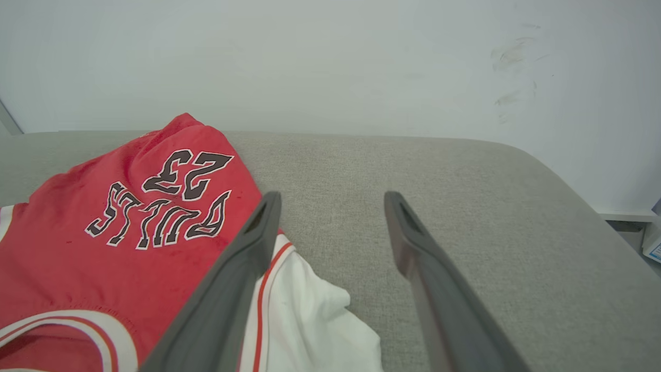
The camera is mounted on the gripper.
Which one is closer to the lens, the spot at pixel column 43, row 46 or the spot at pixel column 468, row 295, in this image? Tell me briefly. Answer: Should be the spot at pixel column 468, row 295.
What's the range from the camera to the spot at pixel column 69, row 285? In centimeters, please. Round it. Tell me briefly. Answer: Roughly 21 cm.
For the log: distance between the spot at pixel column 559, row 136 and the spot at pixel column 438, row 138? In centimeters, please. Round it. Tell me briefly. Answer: My estimate is 38 cm.
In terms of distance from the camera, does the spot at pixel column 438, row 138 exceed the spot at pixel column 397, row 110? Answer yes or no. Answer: No
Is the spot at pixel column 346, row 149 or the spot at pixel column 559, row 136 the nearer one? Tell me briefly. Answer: It looks like the spot at pixel column 346, row 149 is nearer.
